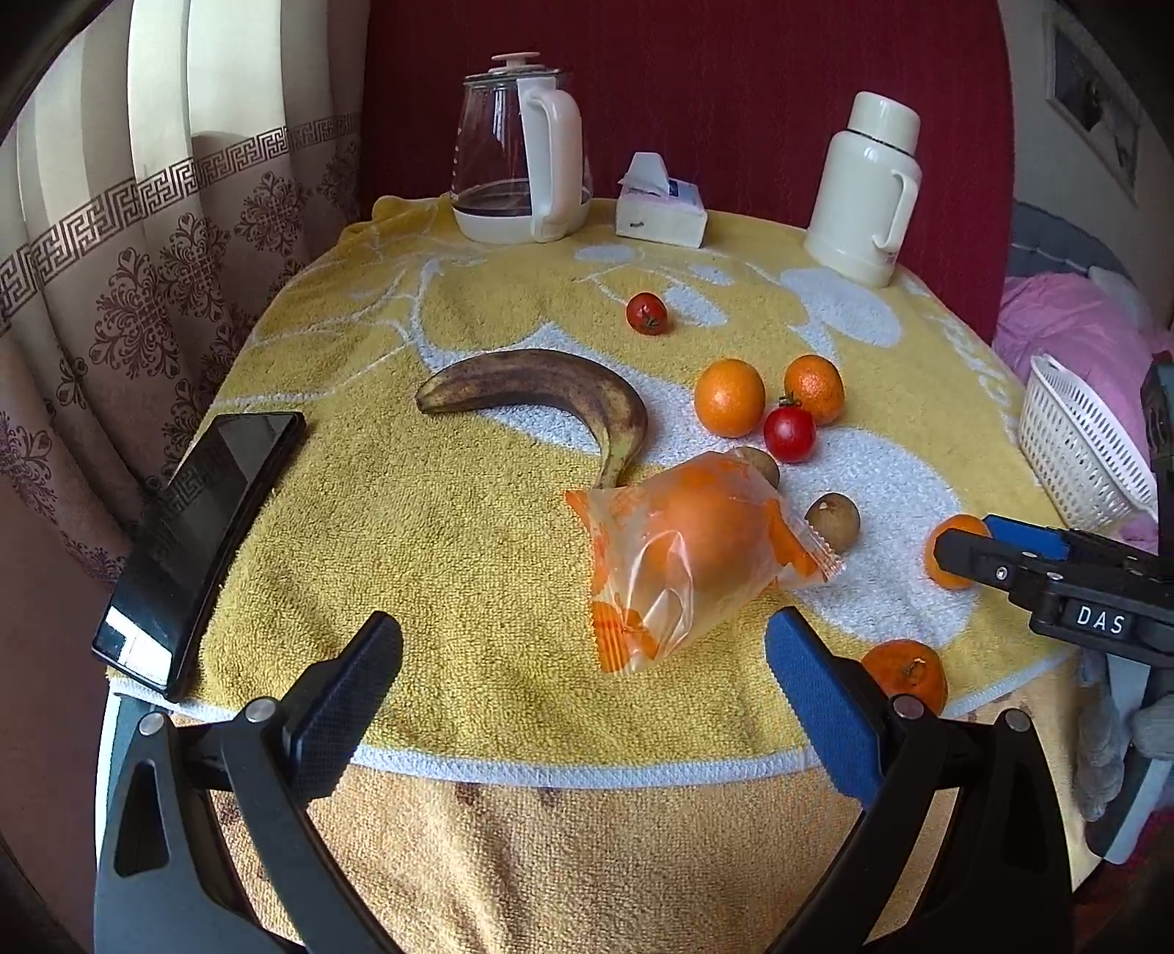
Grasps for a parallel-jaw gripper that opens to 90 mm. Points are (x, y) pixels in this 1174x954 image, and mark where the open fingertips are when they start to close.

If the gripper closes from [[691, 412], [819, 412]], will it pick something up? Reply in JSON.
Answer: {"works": false, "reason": "finger_hits_object"}

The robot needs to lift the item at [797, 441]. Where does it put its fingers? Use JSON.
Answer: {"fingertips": [[694, 379], [827, 446]]}

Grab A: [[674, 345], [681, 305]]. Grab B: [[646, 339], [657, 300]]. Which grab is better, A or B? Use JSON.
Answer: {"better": "B", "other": "misses"}

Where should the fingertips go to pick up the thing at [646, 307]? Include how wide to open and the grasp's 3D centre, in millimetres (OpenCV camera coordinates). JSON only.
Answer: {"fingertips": [[604, 299], [693, 336]], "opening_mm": 72, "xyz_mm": [44, -114, 291]}

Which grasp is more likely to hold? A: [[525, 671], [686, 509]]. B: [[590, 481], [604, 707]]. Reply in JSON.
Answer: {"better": "B", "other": "finger_hits_object"}

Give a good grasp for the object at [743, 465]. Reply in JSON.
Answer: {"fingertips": [[609, 484], [624, 707]]}

